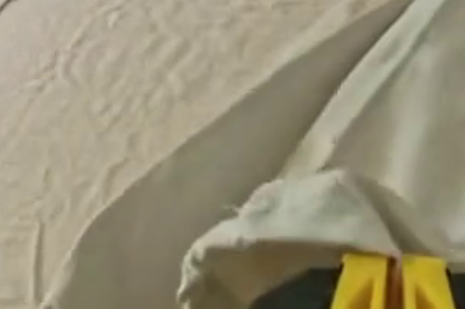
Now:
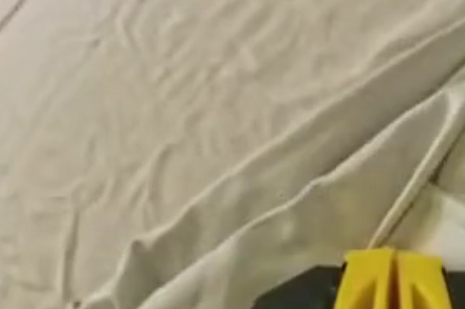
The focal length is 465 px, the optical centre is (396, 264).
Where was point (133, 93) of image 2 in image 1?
[79, 125]
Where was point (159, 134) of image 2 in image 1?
[106, 156]
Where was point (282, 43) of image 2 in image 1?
[202, 69]
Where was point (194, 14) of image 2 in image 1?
[125, 53]
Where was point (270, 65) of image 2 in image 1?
[194, 88]
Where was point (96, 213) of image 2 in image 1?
[58, 229]
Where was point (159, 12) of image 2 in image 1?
[95, 55]
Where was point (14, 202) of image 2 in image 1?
out of view
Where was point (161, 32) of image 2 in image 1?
[98, 71]
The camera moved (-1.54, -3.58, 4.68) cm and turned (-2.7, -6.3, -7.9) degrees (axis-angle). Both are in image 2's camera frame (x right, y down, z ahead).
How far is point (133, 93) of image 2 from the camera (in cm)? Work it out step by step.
Match in image 1: (79, 125)
Lens distortion: too large to triangulate
Depth ≈ 25.9 cm
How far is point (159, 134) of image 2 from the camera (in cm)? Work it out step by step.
Match in image 1: (106, 156)
Lens distortion: too large to triangulate
Depth ≈ 24.6 cm
